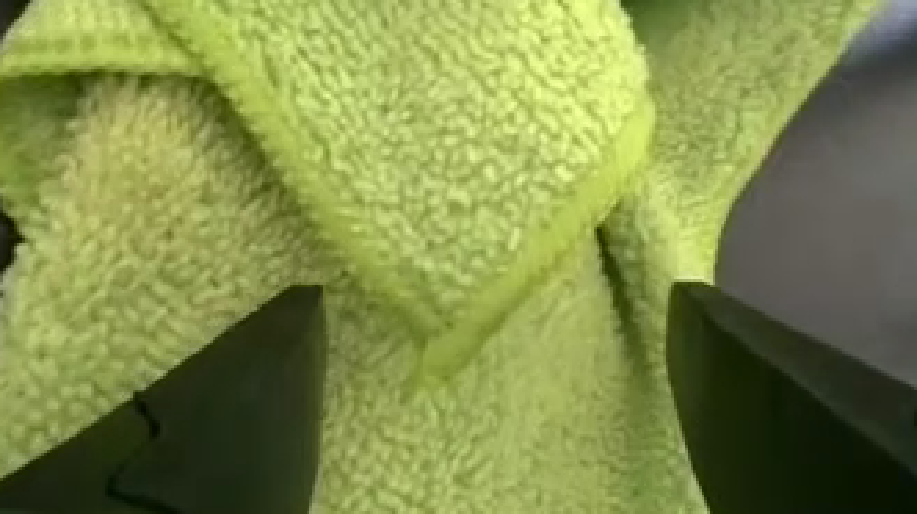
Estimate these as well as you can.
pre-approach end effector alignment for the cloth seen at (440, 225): Left 0.8cm; up 1.3cm
